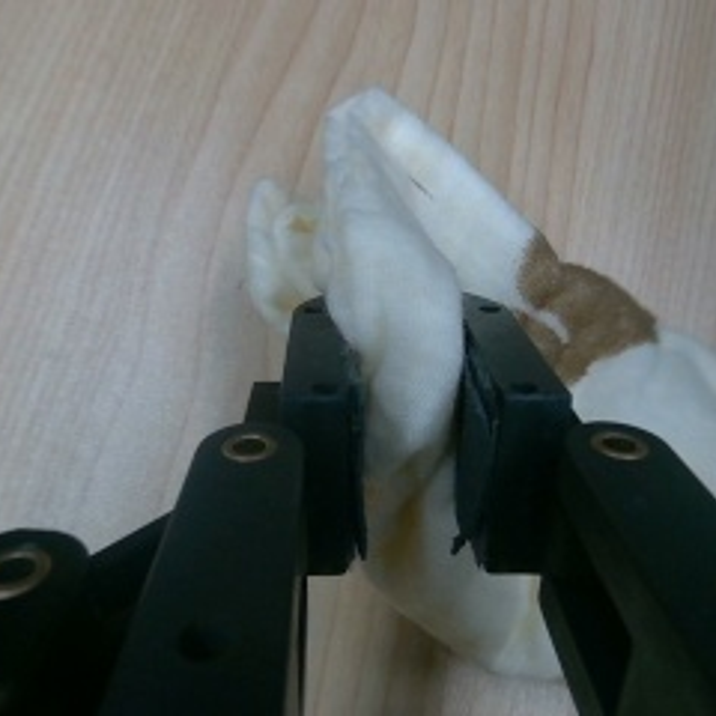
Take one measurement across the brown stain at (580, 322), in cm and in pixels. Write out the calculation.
Real size ≈ 2.4 cm
Edge pixels: (522, 271), (616, 354)
Apparent size = √((616 − 522)² + (354 − 271)²) = 125 px
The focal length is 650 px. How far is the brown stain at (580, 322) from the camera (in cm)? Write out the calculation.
Distance = focal length × real size / apparent size = 650 × 2.4 / 125 = 12.5 cm
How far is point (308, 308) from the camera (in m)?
0.11
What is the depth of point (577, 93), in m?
0.16
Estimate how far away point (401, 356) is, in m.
0.10
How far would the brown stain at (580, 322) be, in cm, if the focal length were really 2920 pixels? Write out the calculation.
Distance = focal length × real size / apparent size = 2920 × 2.4 / 125 = 56.1 cm
